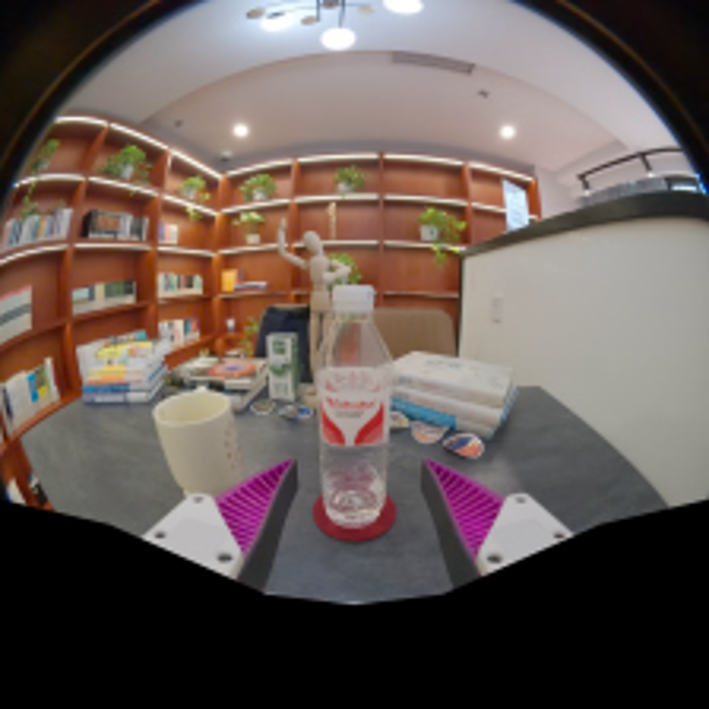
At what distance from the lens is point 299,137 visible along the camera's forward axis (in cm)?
185.9

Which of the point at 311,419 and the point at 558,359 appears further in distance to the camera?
the point at 558,359

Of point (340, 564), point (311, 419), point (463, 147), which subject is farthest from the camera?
point (463, 147)

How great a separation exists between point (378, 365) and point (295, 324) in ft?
3.18

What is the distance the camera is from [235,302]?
2.60 metres

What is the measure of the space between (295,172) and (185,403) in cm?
249.2

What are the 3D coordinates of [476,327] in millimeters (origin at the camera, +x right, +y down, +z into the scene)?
(533, -115, 1140)

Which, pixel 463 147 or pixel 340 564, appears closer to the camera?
pixel 340 564

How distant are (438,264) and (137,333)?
2.56 meters

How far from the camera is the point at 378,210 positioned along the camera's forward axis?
88.48 inches

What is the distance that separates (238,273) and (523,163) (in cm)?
314.1

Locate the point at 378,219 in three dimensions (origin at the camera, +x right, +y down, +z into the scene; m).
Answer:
(0.203, -1.193, 2.270)

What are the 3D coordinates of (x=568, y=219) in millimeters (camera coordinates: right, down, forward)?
(461, -289, 404)

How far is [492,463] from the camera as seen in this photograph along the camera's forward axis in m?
0.33

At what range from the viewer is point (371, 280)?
7.871ft

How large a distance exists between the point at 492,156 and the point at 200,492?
3054mm

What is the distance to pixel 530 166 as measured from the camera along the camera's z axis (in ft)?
6.08

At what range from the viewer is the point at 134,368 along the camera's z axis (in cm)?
48.7

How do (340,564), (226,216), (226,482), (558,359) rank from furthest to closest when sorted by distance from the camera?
(226,216), (558,359), (226,482), (340,564)

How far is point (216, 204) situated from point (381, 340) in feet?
9.30

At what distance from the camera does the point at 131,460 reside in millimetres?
281

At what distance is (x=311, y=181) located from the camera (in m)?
2.23
